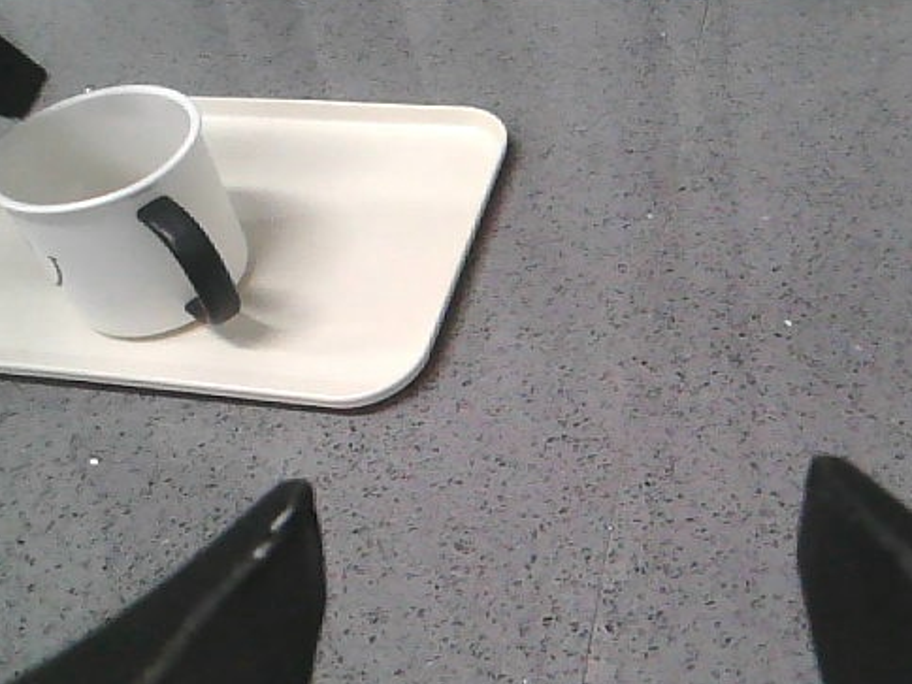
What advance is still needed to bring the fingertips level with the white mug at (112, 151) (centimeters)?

Approx. 34.9 centimeters.

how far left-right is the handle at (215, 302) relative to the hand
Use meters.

0.151 meters to the left, roughly.

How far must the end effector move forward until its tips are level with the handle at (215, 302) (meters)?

Around 0.276 meters to go.

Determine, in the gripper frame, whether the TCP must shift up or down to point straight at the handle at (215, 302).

Go down.

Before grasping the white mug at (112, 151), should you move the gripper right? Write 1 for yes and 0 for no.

0

